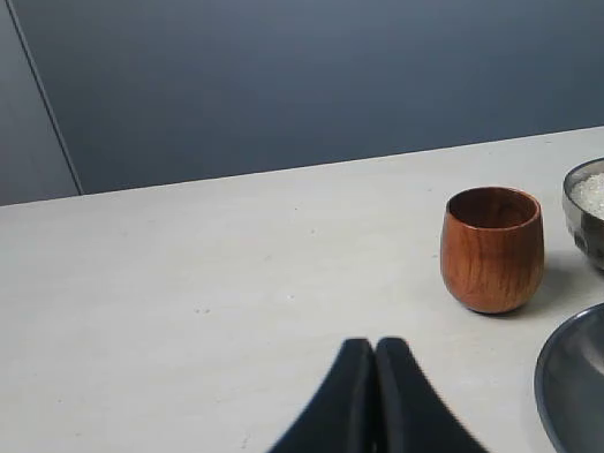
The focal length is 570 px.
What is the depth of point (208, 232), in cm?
56.8
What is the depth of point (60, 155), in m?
0.844
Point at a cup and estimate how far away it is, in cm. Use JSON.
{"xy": [480, 250], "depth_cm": 38.0}
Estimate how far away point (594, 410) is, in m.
0.334
